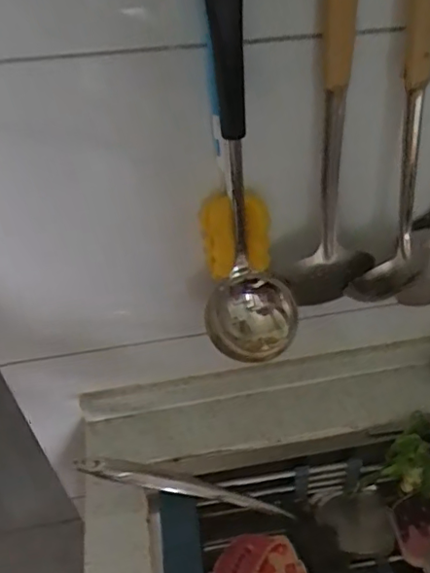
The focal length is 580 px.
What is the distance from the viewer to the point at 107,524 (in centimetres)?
60.5

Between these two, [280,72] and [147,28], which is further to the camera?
[280,72]

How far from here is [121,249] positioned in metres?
0.553

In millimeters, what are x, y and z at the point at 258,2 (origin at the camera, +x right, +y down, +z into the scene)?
(30, -189, 411)

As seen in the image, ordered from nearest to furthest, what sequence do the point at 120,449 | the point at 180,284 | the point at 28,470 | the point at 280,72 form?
the point at 280,72
the point at 180,284
the point at 120,449
the point at 28,470

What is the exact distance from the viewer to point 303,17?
1.424 feet

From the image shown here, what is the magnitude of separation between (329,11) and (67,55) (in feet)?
0.610

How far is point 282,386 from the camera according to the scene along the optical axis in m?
0.709

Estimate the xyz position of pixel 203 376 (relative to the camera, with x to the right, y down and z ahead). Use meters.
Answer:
(-0.013, 0.108, 0.689)

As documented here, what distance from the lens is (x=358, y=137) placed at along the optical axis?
491 millimetres

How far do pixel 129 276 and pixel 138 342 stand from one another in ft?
0.303

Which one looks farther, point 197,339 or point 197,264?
point 197,339

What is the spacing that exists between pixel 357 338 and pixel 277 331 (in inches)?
7.98

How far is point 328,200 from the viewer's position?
1.721 feet

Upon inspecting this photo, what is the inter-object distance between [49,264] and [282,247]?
223 millimetres

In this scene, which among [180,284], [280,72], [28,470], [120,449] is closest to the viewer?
[280,72]

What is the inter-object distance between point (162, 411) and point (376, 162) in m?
0.377

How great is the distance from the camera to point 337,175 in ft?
1.682

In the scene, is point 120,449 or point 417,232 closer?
point 417,232

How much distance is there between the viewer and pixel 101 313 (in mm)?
610

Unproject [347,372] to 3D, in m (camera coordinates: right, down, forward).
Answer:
(0.168, 0.108, 0.715)

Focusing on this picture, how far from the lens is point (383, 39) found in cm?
44.1

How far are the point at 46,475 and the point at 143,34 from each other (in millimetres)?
1506
